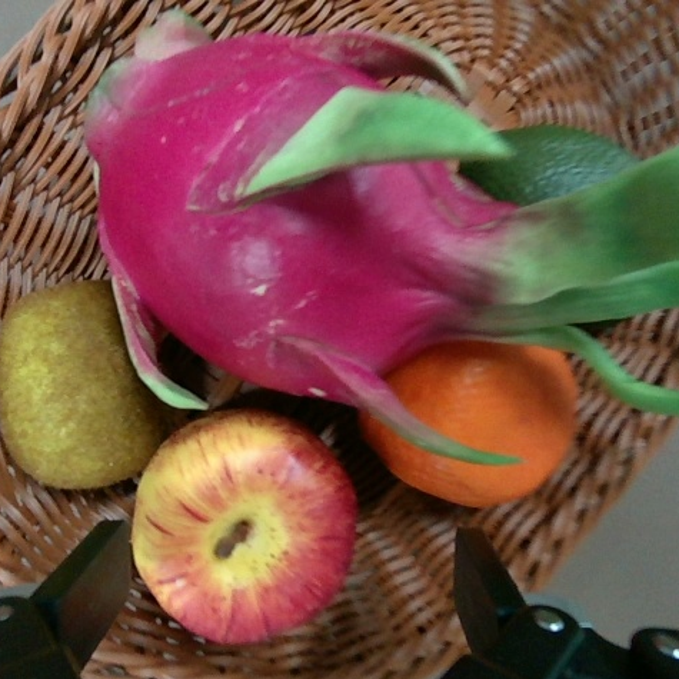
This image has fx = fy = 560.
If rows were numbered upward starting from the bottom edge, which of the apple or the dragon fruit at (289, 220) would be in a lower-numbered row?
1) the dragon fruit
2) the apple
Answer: 2)
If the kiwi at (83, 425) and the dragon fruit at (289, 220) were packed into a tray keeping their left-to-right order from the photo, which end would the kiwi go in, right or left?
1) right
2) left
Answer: 2)
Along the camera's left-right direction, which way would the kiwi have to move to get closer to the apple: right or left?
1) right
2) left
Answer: 1)
